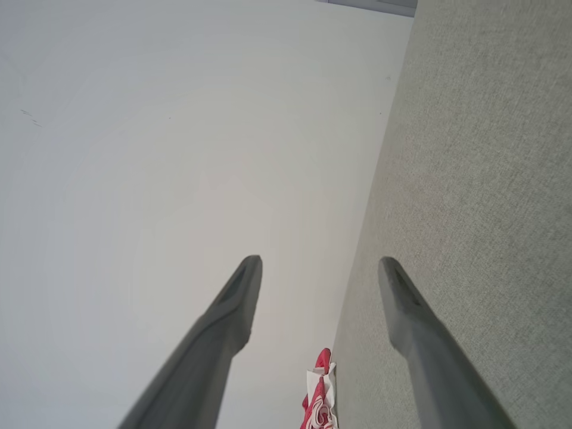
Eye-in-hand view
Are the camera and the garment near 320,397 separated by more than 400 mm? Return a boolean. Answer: True
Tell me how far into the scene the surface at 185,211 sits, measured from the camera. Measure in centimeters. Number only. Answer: 71.2
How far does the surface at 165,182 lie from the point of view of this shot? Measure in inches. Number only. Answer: 26.8
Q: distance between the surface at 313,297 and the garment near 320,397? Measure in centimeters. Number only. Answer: 28.1
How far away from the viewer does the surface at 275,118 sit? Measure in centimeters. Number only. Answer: 60.6
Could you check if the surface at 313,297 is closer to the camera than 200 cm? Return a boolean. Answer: True
